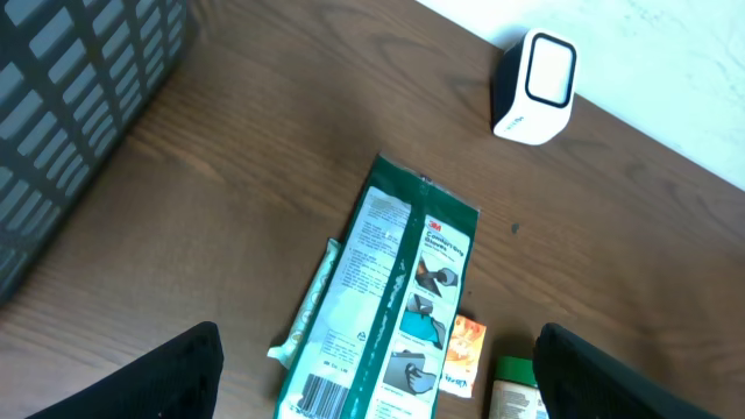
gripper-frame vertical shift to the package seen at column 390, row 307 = 167 mm down.
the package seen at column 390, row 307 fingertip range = 268 mm.
